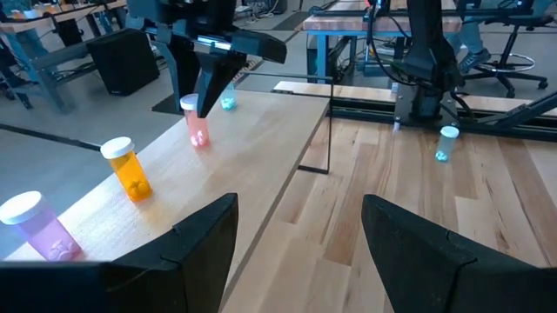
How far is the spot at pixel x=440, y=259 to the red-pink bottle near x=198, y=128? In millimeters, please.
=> 311 mm
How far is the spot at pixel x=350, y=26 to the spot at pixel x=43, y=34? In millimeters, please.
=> 3140 mm
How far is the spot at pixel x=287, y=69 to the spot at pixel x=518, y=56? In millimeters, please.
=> 2239 mm
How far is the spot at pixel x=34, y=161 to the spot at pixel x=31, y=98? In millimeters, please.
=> 1493 mm
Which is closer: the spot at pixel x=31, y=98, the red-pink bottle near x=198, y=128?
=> the red-pink bottle near x=198, y=128
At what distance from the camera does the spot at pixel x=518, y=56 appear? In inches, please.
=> 105.3 in
